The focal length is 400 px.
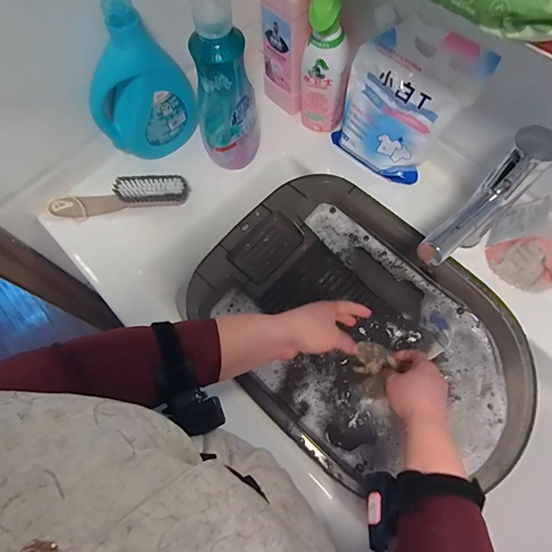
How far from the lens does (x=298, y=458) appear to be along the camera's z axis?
50.7 cm

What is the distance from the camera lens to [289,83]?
2.055 feet

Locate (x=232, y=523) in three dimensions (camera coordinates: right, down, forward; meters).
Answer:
(-0.024, 0.137, 0.224)

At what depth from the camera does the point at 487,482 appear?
50.1cm

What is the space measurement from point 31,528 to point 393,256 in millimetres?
546

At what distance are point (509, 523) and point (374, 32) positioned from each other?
0.641 m

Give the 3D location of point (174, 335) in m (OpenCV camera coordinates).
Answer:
(-0.105, 0.061, 0.409)

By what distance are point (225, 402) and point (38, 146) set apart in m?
0.458

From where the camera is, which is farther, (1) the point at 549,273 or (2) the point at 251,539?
(1) the point at 549,273

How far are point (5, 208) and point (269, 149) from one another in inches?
16.78

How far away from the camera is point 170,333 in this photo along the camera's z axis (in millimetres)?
410

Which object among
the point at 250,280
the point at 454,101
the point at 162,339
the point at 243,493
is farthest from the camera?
the point at 250,280

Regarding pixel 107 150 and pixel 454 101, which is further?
pixel 107 150

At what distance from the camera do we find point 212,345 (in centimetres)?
41.2

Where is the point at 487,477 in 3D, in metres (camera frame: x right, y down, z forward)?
(0.262, 0.249, 0.504)

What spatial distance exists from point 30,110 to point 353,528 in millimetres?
677

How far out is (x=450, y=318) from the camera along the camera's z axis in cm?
58.3

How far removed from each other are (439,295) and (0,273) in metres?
0.706

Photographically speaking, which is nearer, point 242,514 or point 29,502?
point 29,502

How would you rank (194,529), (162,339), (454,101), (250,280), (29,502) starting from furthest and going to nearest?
(250,280), (454,101), (162,339), (194,529), (29,502)

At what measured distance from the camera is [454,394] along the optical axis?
0.549 metres

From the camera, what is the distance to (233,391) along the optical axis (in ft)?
1.713

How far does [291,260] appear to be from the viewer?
1.964 feet
